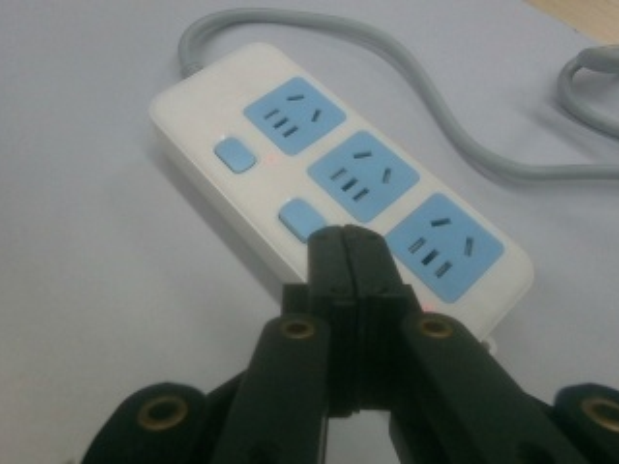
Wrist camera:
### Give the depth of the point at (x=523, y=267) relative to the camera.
About 15.4 cm.

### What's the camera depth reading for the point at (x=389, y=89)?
23.1 cm from the camera.

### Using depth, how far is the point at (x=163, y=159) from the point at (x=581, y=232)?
approx 20.1 cm

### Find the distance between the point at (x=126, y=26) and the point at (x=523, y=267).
approx 24.9 cm

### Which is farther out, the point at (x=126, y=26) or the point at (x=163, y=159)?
The point at (x=126, y=26) lies farther out.

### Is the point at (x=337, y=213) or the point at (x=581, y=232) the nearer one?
The point at (x=337, y=213) is closer to the camera.

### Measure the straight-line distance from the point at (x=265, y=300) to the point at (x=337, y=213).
Just about 4.7 cm.

